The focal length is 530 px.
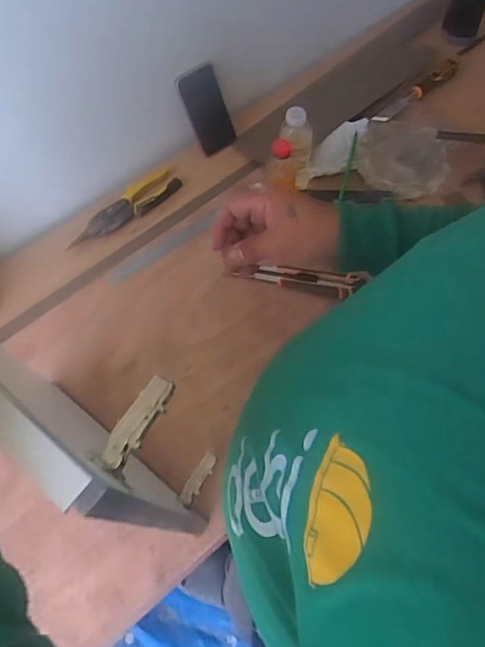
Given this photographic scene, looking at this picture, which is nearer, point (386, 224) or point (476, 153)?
point (386, 224)

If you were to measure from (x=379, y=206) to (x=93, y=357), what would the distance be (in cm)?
58.1

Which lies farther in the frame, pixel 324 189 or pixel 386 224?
pixel 324 189

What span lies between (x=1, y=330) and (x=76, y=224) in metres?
0.230

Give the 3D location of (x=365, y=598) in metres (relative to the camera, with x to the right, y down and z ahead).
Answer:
(0.046, 0.100, 0.204)

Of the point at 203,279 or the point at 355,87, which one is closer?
the point at 203,279

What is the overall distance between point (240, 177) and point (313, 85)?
0.286 metres

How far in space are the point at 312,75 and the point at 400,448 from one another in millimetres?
1046

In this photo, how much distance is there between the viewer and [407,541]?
19.6 cm

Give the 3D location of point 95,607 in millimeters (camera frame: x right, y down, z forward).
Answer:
(-197, 380, 773)

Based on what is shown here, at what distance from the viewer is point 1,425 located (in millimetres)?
297

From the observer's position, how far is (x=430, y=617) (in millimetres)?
178

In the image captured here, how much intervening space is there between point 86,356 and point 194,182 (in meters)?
0.386

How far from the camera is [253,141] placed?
1042 mm

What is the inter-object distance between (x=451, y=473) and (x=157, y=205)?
88.3cm

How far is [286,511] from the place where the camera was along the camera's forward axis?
281mm

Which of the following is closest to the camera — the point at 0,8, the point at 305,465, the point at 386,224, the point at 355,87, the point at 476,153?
the point at 305,465

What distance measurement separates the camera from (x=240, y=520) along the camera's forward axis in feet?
1.314

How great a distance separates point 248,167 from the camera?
101.8 centimetres

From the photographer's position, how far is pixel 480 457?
0.187 metres

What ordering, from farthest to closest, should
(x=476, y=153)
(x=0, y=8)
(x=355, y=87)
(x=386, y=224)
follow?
1. (x=355, y=87)
2. (x=476, y=153)
3. (x=0, y=8)
4. (x=386, y=224)

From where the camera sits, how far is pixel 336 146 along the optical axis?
97.9 cm

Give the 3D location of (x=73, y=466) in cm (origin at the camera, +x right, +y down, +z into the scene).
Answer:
(-8.7, 7.2, 28.8)
